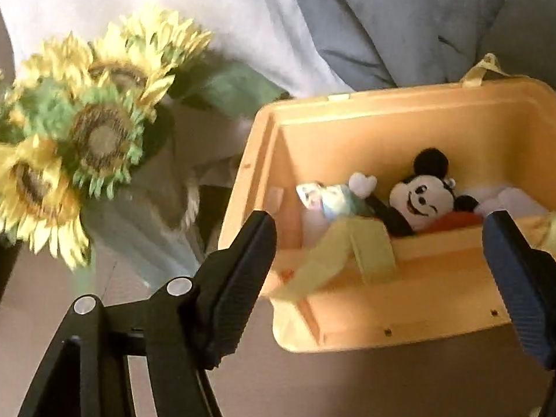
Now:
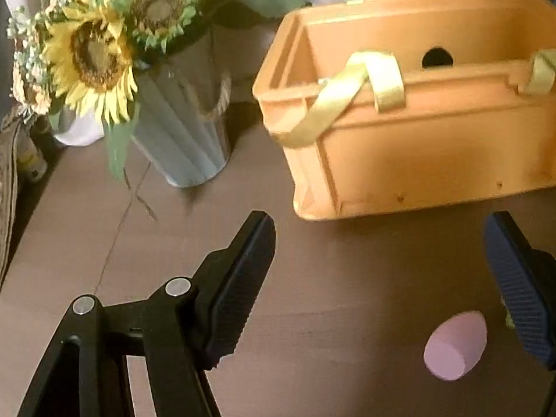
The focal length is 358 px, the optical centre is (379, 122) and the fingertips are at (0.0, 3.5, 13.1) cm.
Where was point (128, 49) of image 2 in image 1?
[70, 196]
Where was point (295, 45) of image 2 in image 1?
[271, 149]
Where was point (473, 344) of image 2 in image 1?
out of view
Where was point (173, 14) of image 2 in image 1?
[117, 151]
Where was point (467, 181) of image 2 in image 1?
[459, 313]
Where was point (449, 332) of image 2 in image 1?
out of view
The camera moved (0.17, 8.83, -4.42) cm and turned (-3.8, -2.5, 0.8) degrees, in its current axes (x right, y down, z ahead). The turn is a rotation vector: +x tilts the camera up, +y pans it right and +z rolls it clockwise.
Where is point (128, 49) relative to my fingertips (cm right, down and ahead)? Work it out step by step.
In image 1: (70, 196)
Lens distortion: too large to triangulate
Depth by eye ≈ 20.5 cm
Right of the camera ≈ -17.9 cm
Down from the camera ≈ -5.2 cm
Offset = (right, down, depth) − fingertips = (-17.9, -5.2, 20.5) − (0.0, 3.5, 13.1) = (-17.9, -8.7, 7.4) cm
Would the fingertips close on that exact spot? no
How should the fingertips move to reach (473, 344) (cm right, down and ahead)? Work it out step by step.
In image 1: out of view, so can't triangulate
Depth by eye ≈ 19.5 cm
Right of the camera ≈ 6.1 cm
Down from the camera ≈ 14.4 cm
Offset = (right, down, depth) − fingertips = (6.1, 14.4, 19.5) − (0.0, 3.5, 13.1) = (6.1, 10.9, 6.4) cm
Would the fingertips close on that exact spot? no
